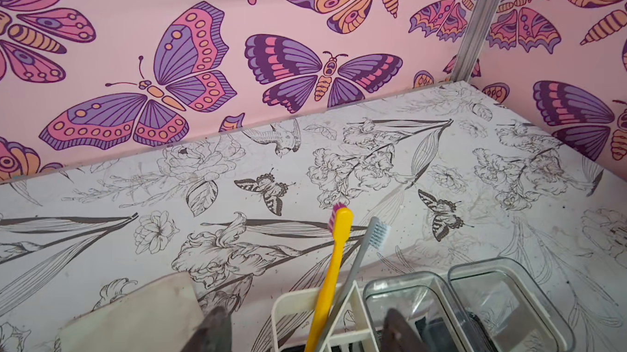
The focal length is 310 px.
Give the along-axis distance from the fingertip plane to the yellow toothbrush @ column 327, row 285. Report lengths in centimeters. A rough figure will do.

It's 11 cm.

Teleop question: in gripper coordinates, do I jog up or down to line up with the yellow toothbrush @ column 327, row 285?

The gripper should go down.

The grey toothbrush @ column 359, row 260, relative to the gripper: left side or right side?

Right, that's it.

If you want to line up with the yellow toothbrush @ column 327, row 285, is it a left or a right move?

Right for the yellow toothbrush @ column 327, row 285.

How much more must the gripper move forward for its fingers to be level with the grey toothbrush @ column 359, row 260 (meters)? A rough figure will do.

0.12 m.

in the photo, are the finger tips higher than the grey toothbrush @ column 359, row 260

No.

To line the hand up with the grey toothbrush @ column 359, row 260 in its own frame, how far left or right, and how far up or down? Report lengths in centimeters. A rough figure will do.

Move the gripper 4 cm right and 10 cm down.

